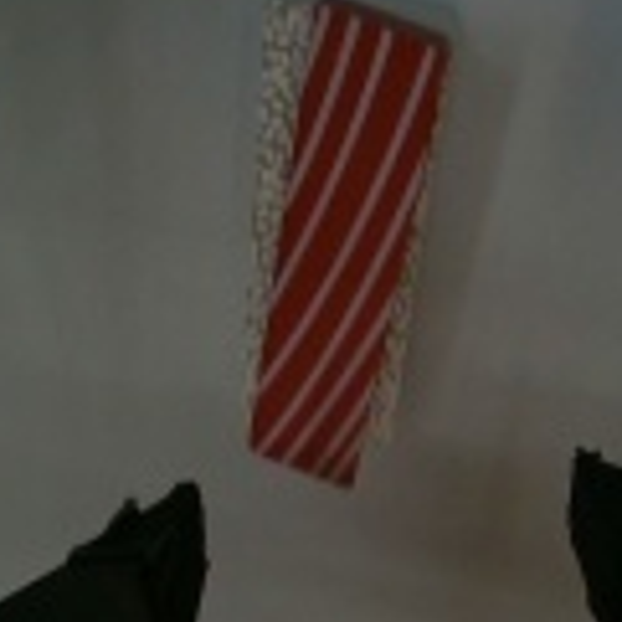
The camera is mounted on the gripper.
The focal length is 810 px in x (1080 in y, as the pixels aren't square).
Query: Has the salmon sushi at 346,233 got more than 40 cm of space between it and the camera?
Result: No.
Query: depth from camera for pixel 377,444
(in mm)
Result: That's 226 mm.
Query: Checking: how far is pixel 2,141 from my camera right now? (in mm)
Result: That's 225 mm.
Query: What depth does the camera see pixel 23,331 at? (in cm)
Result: 24.6 cm from the camera.
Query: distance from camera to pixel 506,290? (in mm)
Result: Close to 200 mm.
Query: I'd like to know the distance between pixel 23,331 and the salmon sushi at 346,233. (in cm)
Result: approx 12.1 cm
